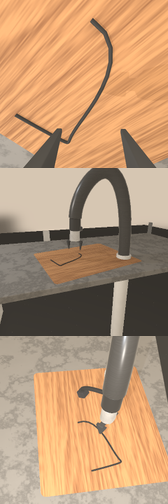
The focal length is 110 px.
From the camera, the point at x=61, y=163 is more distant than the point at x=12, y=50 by 9.5 cm.
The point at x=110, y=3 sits 12.9 cm from the camera.
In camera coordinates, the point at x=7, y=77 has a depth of 18.7 cm.
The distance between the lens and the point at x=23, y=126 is 22.8 cm.
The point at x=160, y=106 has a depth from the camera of 17.5 cm.
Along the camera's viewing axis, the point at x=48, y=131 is 22.4 cm out.
